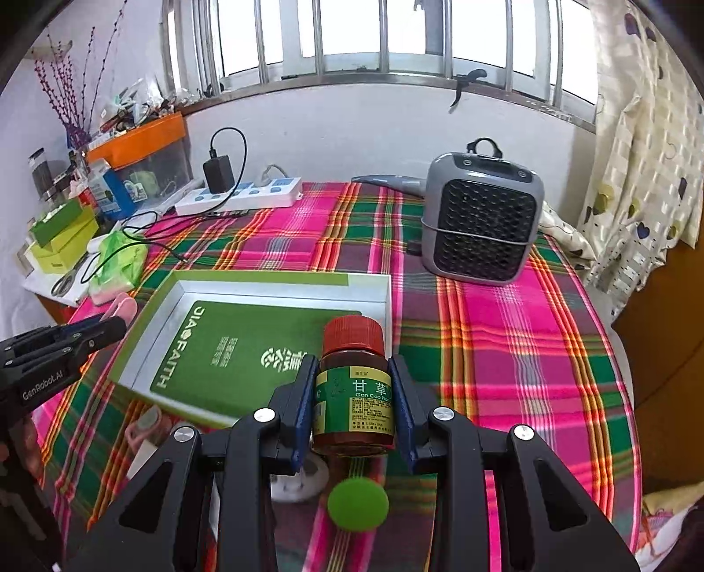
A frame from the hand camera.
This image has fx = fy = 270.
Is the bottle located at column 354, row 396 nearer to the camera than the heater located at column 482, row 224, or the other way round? the bottle
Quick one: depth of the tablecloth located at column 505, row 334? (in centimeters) 22.4 cm
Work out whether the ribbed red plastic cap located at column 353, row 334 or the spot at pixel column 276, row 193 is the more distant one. the spot at pixel column 276, row 193
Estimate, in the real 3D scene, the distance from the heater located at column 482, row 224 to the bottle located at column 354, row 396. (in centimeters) 20.2 cm
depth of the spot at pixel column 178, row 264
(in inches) 12.9 in
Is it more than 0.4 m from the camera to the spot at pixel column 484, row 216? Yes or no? no
